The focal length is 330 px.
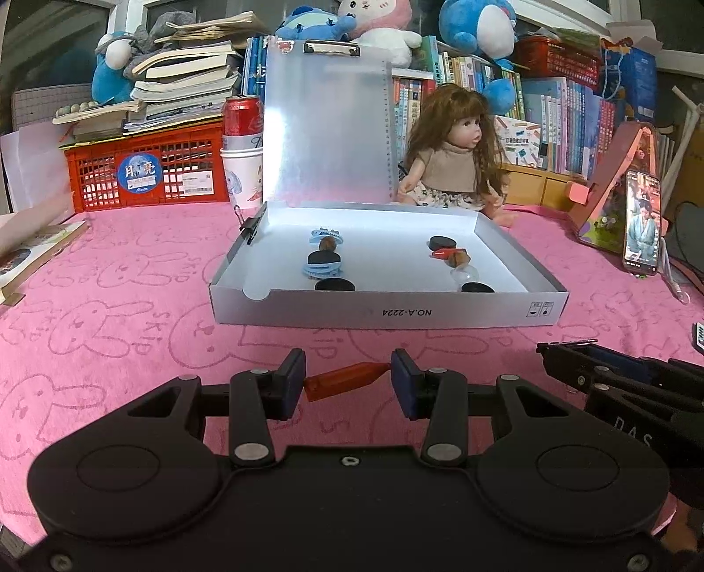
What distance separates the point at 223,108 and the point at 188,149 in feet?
0.408

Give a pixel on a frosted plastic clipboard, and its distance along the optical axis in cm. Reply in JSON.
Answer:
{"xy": [326, 128], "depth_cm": 50.8}

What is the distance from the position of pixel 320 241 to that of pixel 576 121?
68.1 centimetres

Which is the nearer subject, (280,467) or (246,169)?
(280,467)

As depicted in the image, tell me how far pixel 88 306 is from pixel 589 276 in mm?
600

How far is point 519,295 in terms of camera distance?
24.2cm

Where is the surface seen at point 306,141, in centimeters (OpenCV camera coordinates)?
(-7.1, -22.1, 50.3)

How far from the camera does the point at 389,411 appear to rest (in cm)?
18.4

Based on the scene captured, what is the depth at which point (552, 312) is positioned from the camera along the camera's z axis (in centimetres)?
25.4

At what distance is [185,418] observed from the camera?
0.223 ft

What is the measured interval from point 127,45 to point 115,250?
42.9 cm

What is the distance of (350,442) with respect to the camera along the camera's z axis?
164 millimetres

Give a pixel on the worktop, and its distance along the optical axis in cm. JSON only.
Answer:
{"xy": [110, 282], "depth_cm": 28.7}

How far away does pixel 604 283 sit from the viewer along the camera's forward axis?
348 mm

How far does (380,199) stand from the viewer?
528 millimetres

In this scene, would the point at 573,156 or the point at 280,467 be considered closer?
the point at 280,467

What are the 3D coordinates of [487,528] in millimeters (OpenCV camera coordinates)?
(22, 41, 38)

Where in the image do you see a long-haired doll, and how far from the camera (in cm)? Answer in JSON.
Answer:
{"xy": [453, 154], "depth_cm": 50.5}

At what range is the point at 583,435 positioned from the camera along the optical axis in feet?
0.178

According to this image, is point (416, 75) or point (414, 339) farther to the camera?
point (416, 75)

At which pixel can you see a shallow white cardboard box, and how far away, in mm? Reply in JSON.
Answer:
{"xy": [387, 313], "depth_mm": 242}
